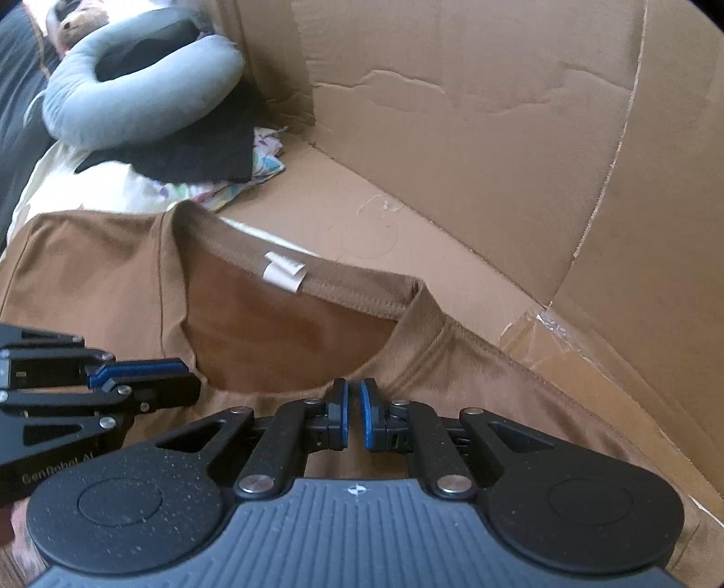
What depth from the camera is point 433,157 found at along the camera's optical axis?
23.3 cm

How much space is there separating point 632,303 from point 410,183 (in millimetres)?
198

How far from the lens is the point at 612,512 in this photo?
0.127 feet

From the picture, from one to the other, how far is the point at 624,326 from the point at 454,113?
0.576 feet

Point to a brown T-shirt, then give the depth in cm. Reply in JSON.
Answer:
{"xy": [91, 272], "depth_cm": 20.8}

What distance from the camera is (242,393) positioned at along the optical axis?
6.41 inches

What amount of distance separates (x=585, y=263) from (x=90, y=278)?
35.1 cm

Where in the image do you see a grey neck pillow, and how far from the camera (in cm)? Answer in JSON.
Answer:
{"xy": [136, 113], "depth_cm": 24.1}

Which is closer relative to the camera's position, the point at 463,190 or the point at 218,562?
the point at 218,562

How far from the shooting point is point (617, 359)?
6.51 inches

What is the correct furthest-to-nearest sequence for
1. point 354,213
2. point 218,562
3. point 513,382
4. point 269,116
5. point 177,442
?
point 269,116 → point 354,213 → point 513,382 → point 177,442 → point 218,562

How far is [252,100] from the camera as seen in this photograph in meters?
0.349

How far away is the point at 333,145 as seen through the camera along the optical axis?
13.16 inches

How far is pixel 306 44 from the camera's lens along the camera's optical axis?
255 mm

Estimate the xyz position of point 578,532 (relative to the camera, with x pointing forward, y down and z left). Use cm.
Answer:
(3.7, 3.7, -3.7)

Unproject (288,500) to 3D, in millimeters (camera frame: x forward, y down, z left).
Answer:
(52, 34, 12)

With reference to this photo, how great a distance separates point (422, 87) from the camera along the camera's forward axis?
0.652ft

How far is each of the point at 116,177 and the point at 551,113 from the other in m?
0.341

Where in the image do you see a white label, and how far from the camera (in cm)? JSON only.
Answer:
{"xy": [285, 272], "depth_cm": 20.0}

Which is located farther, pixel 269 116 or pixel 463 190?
pixel 269 116
